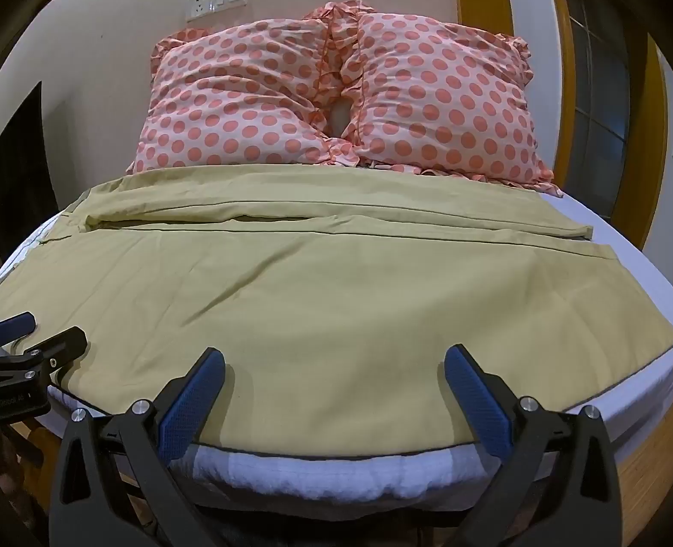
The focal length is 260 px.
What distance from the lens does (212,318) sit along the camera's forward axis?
0.446 ft

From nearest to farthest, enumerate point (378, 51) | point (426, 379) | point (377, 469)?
point (377, 469)
point (426, 379)
point (378, 51)

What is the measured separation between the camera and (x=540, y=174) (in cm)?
42.2

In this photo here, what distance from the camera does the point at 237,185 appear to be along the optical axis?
29.9 centimetres

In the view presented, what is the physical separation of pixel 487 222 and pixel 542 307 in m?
0.135

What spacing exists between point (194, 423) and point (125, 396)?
5.5cm

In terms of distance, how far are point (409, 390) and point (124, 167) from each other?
36.60 inches

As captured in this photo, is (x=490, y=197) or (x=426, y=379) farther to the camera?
(x=490, y=197)

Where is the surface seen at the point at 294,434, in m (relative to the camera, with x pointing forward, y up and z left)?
(0.086, -0.061, 0.016)

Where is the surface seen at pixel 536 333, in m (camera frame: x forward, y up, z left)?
(0.120, -0.035, -0.118)

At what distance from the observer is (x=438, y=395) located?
9.8 cm

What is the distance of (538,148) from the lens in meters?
0.530

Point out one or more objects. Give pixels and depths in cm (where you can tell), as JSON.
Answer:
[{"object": "spotted pillows", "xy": [336, 103], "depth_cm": 50.0}, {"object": "white sheet", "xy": [336, 467], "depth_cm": 7.7}, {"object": "pants", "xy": [336, 296], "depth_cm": 15.5}, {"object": "bed", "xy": [636, 382]}]

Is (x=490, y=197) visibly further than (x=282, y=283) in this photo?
Yes

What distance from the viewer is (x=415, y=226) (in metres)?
0.228

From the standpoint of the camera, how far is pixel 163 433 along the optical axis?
54 mm

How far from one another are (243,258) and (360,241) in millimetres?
89

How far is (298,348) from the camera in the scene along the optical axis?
12.3cm
